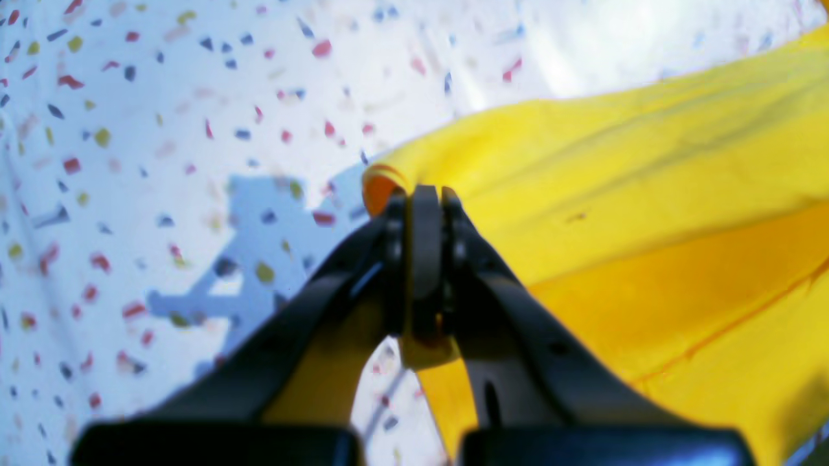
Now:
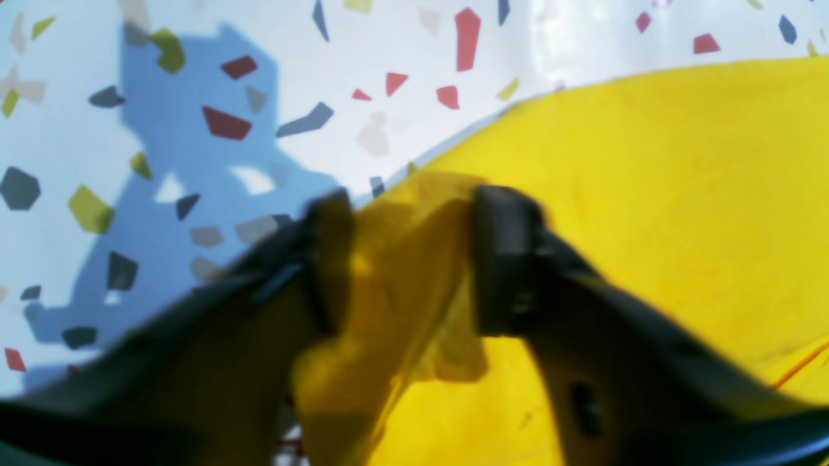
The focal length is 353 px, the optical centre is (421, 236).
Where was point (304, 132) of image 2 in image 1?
[363, 214]
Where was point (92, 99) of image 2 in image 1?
[261, 219]
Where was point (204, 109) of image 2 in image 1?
[313, 213]
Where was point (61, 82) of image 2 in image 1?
[246, 213]
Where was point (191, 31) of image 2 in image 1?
[303, 177]
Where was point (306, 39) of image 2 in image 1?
[358, 167]
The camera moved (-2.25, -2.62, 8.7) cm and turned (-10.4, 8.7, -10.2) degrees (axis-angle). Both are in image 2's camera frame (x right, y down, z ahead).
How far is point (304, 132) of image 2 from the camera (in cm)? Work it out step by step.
Match in image 1: (363, 214)
Lens distortion: small
Corrected for the turn = (363, 214) rotated by (10.4, -8.7, 10.2) degrees = (315, 131)
Shift in x = 315 - 304 = 11 px
Pixels from centre = 315 - 421 = -106 px
Depth = (focal length × move right - pixels from centre × move ahead) / shift = (353 × (-2.25) - (-106) × 8.7) / 11 = (-794.25 - (-922.2)) / 11 = 127.95 / 11 = 11.6 cm
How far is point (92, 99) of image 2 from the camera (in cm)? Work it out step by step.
Match in image 1: (261, 219)
Lens distortion: small
Corrected for the turn = (261, 219) rotated by (10.4, -8.7, 10.2) degrees = (197, 112)
Shift in x = 197 - 92 = 105 px
Pixels from centre = 197 - 421 = -224 px
Depth = (focal length × move right - pixels from centre × move ahead) / shift = (353 × (-2.25) - (-224) × 8.7) / 105 = (-794.25 - (-1948.8)) / 105 = 1154.55 / 105 = 11.0 cm
